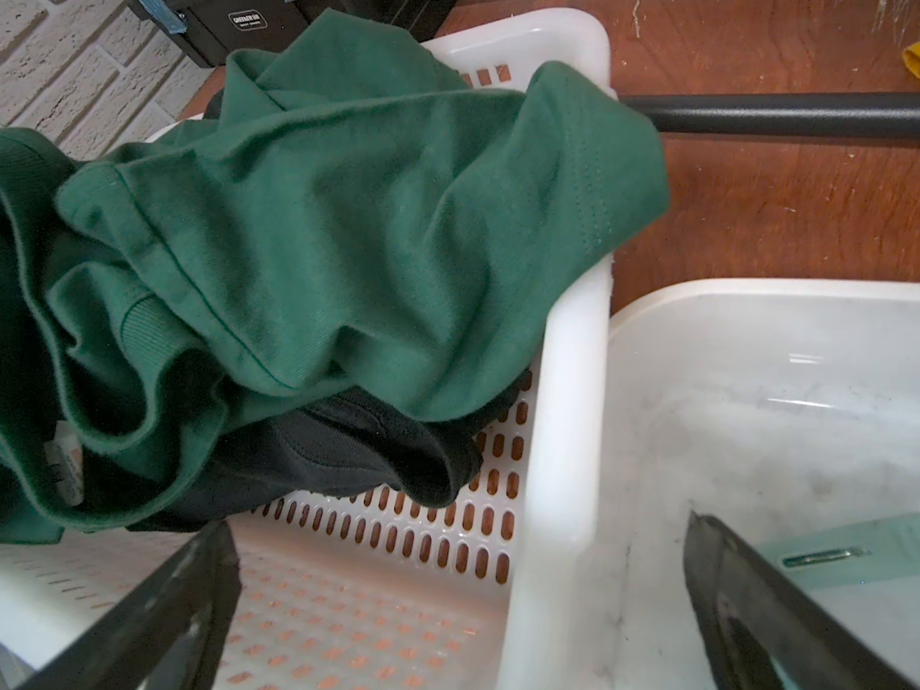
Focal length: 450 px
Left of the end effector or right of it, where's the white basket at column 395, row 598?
left
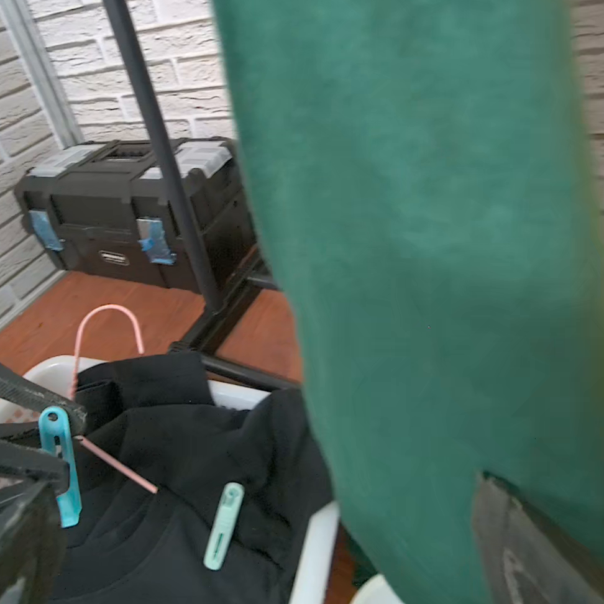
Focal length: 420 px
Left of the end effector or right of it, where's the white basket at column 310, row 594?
right
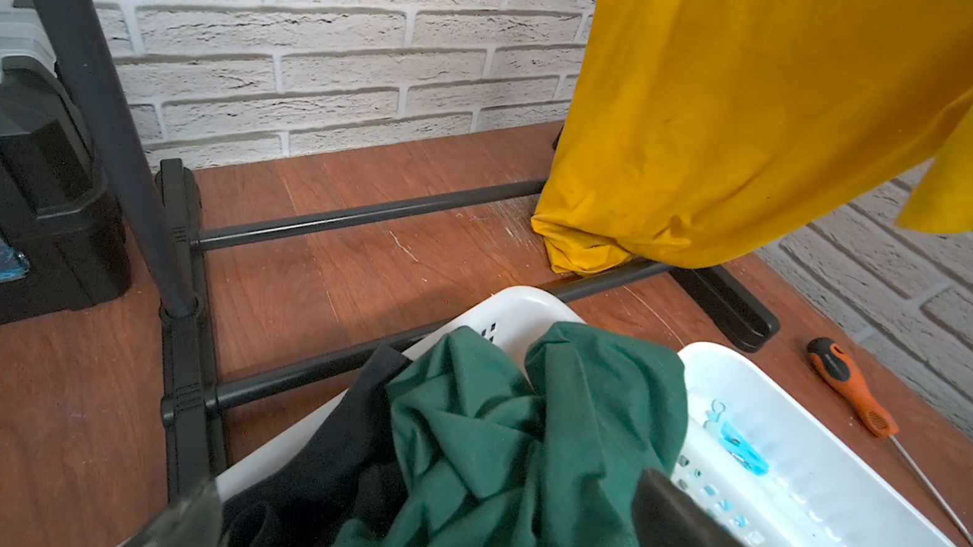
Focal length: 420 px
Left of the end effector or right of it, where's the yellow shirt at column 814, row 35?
right
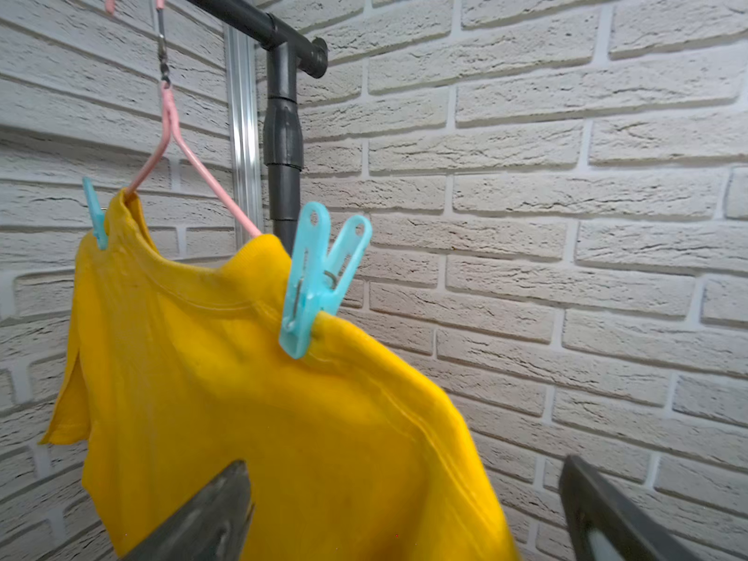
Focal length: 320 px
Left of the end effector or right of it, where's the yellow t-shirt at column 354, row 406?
left
